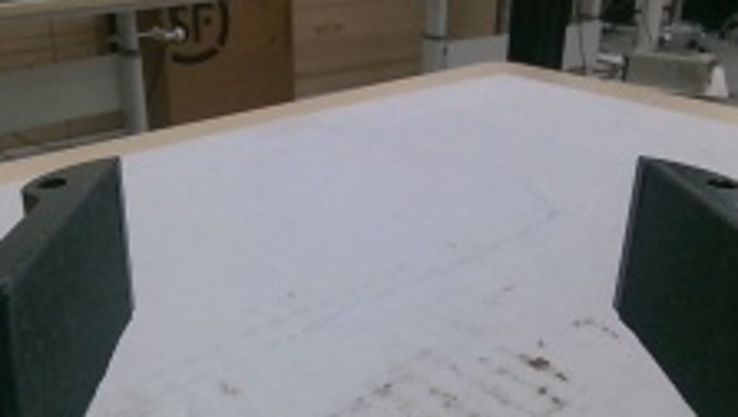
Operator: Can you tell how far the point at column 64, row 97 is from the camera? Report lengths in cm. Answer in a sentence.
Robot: In camera coordinates, the point at column 64, row 97 has a depth of 182.0 cm.
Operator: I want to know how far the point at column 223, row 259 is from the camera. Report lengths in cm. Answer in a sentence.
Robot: The point at column 223, row 259 sits 28.3 cm from the camera.
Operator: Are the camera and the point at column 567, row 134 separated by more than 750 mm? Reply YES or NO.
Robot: NO
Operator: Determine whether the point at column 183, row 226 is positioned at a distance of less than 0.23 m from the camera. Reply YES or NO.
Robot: NO
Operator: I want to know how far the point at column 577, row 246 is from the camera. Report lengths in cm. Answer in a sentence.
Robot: The z-distance from the camera to the point at column 577, row 246 is 31.3 cm.
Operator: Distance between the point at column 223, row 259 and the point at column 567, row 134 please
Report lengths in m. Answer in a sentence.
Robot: Measured point to point, the point at column 223, row 259 and the point at column 567, row 134 are 0.266 m apart.
